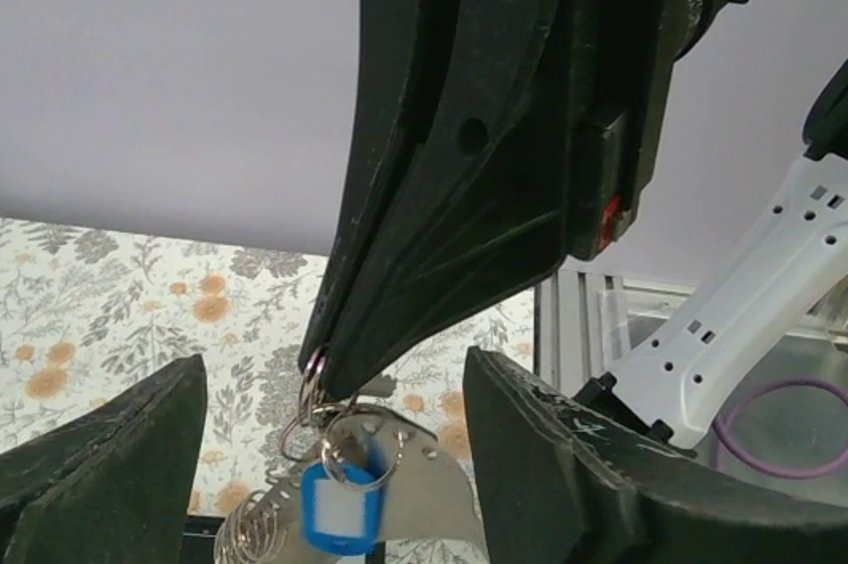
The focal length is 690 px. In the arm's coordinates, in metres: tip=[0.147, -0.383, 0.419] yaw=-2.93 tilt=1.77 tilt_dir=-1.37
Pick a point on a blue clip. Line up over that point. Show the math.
Blue clip: pixel (340, 512)
Going straight down, the gripper lands at: (337, 489)
Gap right in the picture ≈ 0.000 m
Gap up in the picture ≈ -0.003 m
Picture right, in the arm's axes = (cos(yaw), sin(yaw)) = (cos(-2.93), sin(-2.93)) = (-0.978, -0.210)
Picture up, in the arm's axes = (-sin(yaw), cos(yaw)) = (0.210, -0.978)
Move = gap right · picture right + gap up · picture up = 0.000 · (-0.978, -0.210) + (-0.003) · (0.210, -0.978) = (-0.001, 0.003) m
Target = tip + move = (0.147, -0.383) + (-0.001, 0.003) = (0.146, -0.380) m
Length of the move = √((-0.001)² + 0.003²) = 0.003 m
Lined up to begin with (within 0.02 m)? 0.003 < 0.02, so yes
